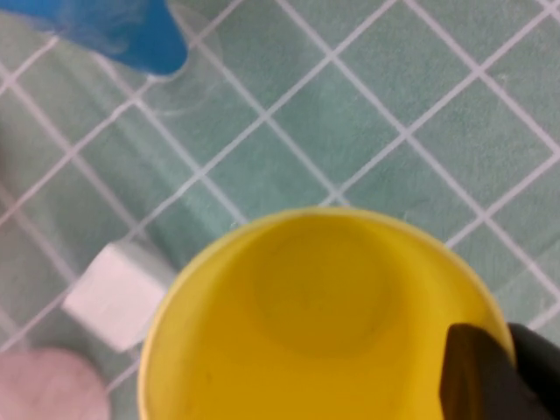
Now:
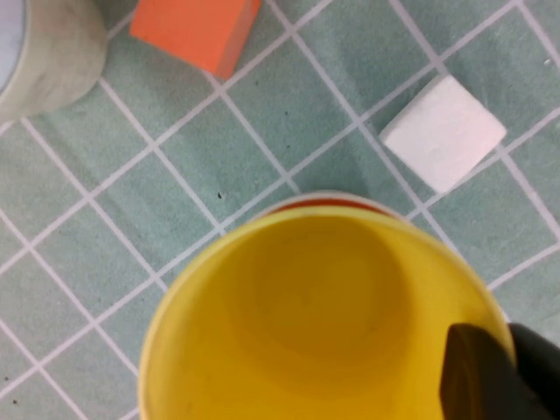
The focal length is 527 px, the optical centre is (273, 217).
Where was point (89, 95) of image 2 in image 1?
out of view
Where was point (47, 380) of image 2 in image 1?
out of view
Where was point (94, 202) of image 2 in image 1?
out of view
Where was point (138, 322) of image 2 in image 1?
out of view
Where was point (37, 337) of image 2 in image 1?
out of view
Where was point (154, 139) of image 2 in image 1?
out of view
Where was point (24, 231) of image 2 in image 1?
out of view
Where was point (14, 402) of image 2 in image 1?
out of view
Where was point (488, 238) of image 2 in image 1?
hidden
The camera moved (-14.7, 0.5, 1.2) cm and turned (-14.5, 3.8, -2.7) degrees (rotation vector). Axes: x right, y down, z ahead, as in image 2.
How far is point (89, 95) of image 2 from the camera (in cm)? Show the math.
In image 1: out of view, so can't triangulate
Estimated depth: about 26.0 cm
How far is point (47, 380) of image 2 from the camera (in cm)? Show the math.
In image 1: out of view, so can't triangulate
Estimated depth: about 29.4 cm
